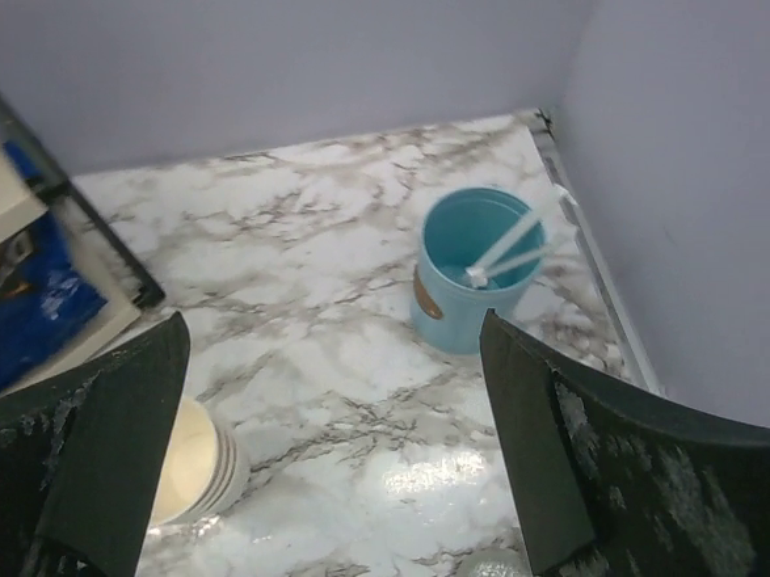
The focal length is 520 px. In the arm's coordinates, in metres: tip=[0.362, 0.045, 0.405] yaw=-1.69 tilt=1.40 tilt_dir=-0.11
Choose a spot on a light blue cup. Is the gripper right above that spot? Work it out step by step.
Light blue cup: at (471, 217)
Spot straight below the gripper: (373, 493)
Gap right in the picture: about 0.103 m
Gap up in the picture: about 0.230 m
Picture right, in the arm's axes = (cos(yaw), sin(yaw)) = (cos(-1.69), sin(-1.69)) = (-0.119, -0.993)
Picture up, in the arm's axes = (-sin(yaw), cos(yaw)) = (0.993, -0.119)
Move = gap right * picture right + gap up * picture up = 0.103 * (-0.119, -0.993) + 0.230 * (0.993, -0.119) = (0.216, -0.130) m
New position = tip + move = (0.362, 0.045) + (0.216, -0.130) = (0.578, -0.085) m
Length of the move = sqrt(0.216^2 + (-0.130)^2) = 0.252 m
Lined up (within 0.02 m)? 0.252 >= 0.02, so no
